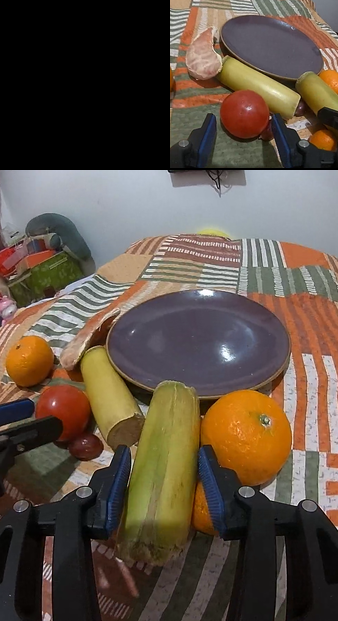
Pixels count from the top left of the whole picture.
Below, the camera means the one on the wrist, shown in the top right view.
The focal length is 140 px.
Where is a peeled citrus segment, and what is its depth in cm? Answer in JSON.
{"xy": [204, 58], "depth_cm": 16.5}
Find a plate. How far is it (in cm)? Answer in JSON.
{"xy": [271, 46], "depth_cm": 24.4}
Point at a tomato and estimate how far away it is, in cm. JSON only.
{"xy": [244, 113], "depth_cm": 11.5}
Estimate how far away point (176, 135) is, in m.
0.122
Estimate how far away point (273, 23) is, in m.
0.290
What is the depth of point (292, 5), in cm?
42.2
